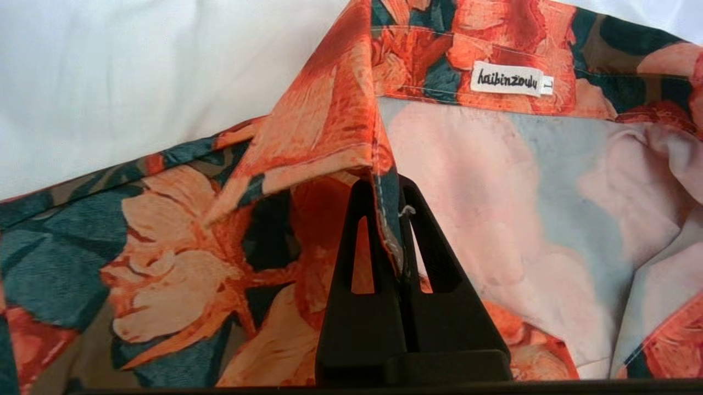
Give your best guess for how wide the small white label is.
1: 5.6 cm 2: 2.8 cm 3: 11.2 cm 4: 1.4 cm
Answer: 4
What's the camera's distance to the small white label?
1: 18.2 cm 2: 10.6 cm 3: 31.0 cm
Answer: 1
